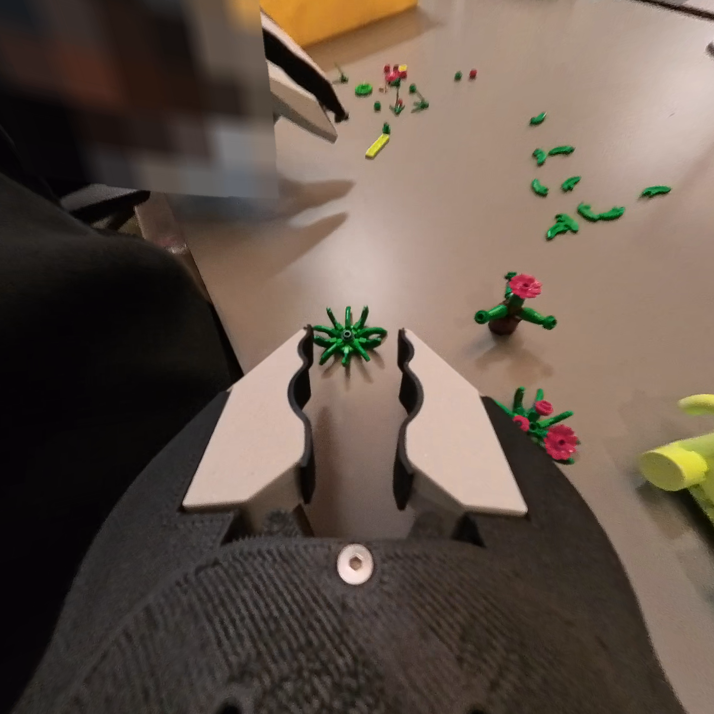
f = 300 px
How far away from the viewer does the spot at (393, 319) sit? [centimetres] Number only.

19.3

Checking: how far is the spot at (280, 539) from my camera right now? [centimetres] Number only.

5.4

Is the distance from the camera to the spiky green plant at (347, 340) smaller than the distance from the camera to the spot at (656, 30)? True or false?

true

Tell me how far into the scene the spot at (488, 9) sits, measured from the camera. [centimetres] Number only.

38.6

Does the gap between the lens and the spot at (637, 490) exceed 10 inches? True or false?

false

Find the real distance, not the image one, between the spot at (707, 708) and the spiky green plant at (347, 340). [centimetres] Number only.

20.1

